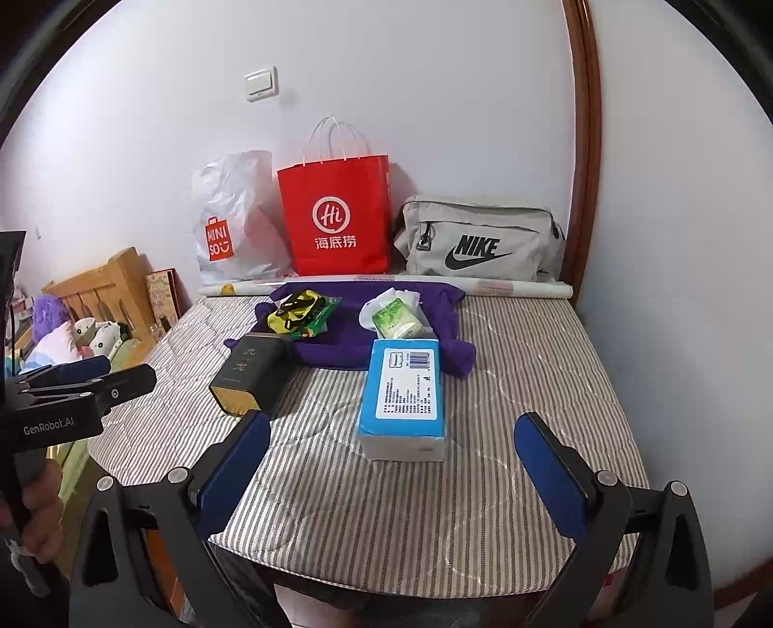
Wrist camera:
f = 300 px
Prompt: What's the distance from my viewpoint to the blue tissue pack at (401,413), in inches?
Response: 12.1 in.

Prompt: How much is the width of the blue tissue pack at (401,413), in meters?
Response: 0.088 m.

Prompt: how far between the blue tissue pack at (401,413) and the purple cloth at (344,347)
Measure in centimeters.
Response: 16.6 cm.

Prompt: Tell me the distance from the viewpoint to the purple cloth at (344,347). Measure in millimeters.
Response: 439 mm.

